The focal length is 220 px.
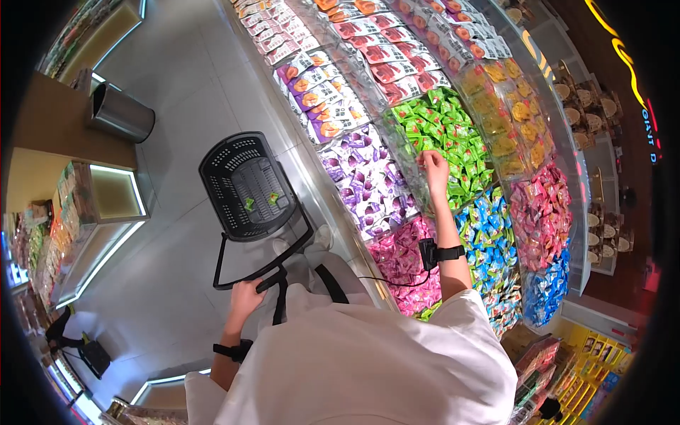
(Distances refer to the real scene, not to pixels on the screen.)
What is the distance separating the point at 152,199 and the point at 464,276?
1.80 metres

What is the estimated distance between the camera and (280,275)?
524mm

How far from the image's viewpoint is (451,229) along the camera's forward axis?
1.291 ft

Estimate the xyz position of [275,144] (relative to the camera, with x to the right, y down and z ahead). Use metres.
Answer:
(-0.377, -0.442, 1.319)

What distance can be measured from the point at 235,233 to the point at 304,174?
0.59 meters

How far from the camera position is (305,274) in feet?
3.60

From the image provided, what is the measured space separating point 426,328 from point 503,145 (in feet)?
1.83

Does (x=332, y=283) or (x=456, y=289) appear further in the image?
(x=332, y=283)

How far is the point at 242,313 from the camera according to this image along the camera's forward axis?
428 millimetres

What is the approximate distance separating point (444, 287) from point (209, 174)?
105.0 centimetres

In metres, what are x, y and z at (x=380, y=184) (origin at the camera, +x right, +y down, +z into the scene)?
(0.147, -0.093, 0.692)

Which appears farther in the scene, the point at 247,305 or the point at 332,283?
the point at 332,283

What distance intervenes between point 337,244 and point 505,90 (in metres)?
1.21

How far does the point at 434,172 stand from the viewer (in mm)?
421

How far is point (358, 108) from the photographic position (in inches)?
25.72

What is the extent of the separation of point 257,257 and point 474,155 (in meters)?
1.27

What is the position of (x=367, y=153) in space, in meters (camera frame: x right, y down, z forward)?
(0.108, -0.200, 0.700)

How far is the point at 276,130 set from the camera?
51.07 inches

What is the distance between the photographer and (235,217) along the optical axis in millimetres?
1054

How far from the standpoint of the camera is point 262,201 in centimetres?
128.4

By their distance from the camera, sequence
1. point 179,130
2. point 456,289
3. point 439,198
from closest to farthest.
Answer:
point 456,289 < point 439,198 < point 179,130

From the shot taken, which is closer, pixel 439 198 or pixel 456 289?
pixel 456 289

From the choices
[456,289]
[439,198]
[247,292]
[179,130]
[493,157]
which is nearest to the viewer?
[456,289]
